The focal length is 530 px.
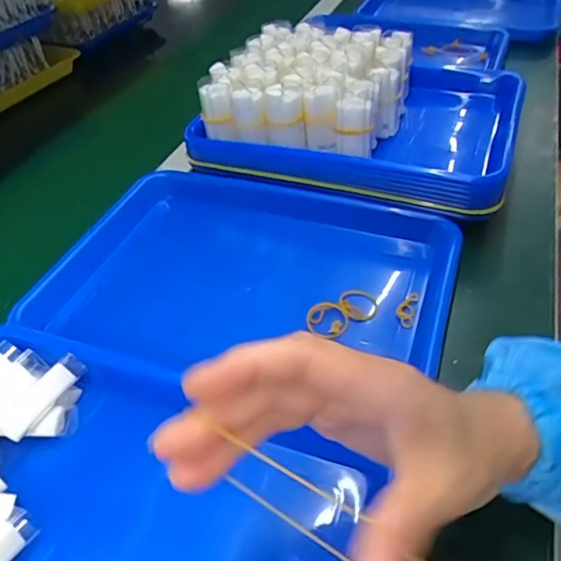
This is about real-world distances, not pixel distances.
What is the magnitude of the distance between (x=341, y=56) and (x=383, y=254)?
0.221m

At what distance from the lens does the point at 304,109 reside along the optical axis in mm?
511

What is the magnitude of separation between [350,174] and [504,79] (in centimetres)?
28.3

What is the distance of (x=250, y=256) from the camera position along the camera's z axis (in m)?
0.582

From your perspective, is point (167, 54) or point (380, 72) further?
point (167, 54)

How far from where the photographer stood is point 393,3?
1043 millimetres

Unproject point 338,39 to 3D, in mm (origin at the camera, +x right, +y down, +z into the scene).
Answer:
(65, -272, 596)

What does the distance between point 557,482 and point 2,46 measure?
81.6 cm

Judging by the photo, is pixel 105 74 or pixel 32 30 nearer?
pixel 32 30

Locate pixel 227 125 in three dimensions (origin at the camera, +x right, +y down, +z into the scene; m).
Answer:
(-0.053, -0.156, 0.532)

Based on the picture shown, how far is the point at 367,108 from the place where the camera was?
1.642 feet

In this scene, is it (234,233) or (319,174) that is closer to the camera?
(319,174)

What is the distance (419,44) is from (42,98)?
1.968ft

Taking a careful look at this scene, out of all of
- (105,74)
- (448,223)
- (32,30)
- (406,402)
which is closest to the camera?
(406,402)

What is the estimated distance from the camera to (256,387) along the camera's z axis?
204 mm

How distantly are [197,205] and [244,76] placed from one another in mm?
140

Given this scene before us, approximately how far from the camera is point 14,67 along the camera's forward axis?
2.483 feet

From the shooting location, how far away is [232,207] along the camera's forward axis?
1.781 ft

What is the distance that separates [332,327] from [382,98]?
25.8cm

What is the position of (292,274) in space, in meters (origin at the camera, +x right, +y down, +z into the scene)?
(0.013, -0.007, 0.576)

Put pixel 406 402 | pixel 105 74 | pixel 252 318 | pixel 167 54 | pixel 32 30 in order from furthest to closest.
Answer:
pixel 167 54 > pixel 105 74 > pixel 32 30 > pixel 252 318 > pixel 406 402

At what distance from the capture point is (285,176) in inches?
20.78

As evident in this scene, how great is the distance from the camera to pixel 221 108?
52.5 centimetres
